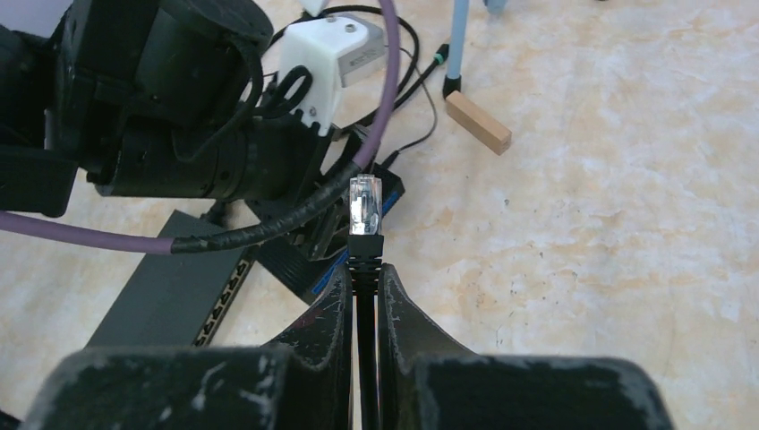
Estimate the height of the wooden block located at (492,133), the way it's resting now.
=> About 2.5 centimetres
